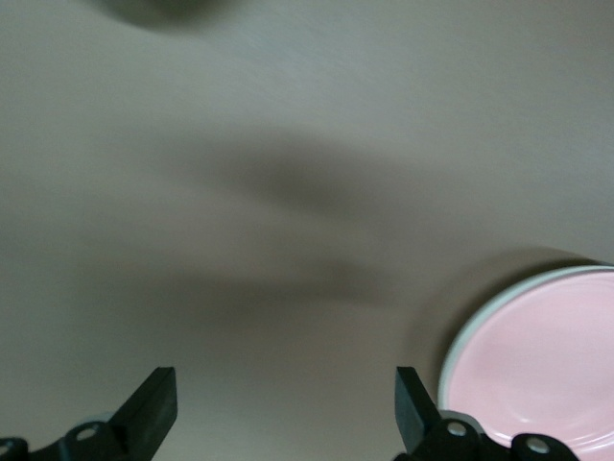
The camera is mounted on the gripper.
Only counting the approach direction, the small pink bowl at x=530, y=364 is forward of the fingertip plane by 5.0 inches.
The lateral move that lines the hand up with the small pink bowl at x=530, y=364 is 7.4 inches to the right.
